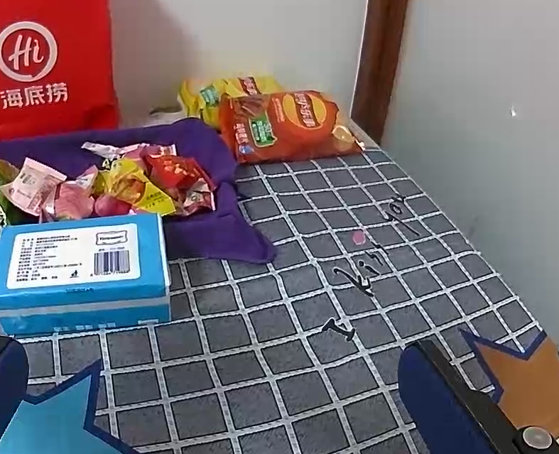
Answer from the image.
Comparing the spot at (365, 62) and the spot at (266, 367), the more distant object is the spot at (365, 62).
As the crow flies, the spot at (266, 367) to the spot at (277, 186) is 10.0 inches.
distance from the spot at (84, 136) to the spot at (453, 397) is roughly 21.7 inches
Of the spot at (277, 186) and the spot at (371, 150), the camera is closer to the spot at (277, 186).
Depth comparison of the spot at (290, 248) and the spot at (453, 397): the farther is the spot at (290, 248).
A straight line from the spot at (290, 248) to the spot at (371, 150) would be 10.4 inches long.
